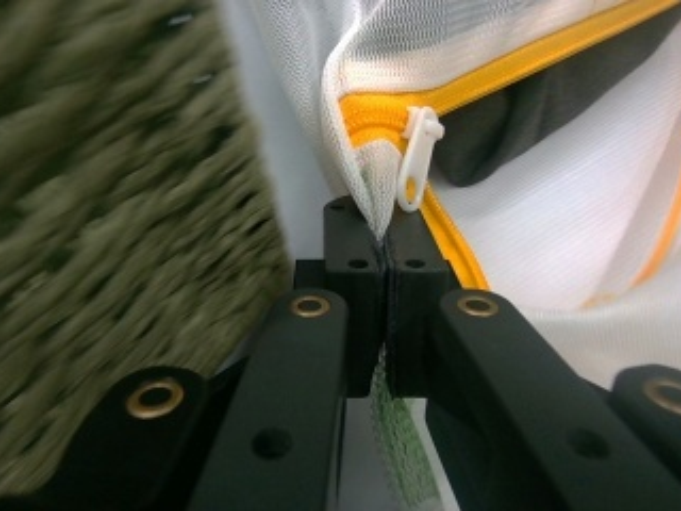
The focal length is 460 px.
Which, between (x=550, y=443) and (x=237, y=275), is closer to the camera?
(x=550, y=443)

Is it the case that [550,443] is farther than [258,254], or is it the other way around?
[258,254]

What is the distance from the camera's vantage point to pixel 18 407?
0.214 feet

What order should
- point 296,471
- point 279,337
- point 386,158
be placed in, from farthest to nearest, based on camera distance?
point 386,158, point 279,337, point 296,471

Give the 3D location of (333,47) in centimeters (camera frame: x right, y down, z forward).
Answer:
(-0.2, -4.4, 9.7)

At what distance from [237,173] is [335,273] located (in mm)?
25

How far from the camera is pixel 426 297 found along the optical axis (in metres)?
0.08

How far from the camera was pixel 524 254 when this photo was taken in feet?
0.45

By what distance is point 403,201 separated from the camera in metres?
0.10

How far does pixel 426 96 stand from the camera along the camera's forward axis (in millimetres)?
108

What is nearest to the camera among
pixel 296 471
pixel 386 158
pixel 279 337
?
pixel 296 471

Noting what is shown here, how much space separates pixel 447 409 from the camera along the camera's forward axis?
7.5 centimetres

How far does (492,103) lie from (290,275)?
3.06 inches

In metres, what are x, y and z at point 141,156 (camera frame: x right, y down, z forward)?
(-0.026, -0.013, 0.060)

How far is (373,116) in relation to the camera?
0.10m

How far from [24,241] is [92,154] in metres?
0.01

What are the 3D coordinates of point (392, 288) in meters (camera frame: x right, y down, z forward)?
(0.009, 0.006, 0.084)

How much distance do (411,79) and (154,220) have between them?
67 millimetres

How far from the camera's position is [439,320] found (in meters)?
0.07

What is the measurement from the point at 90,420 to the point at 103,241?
0.02 m

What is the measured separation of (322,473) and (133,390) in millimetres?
29

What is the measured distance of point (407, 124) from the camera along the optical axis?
0.10 metres
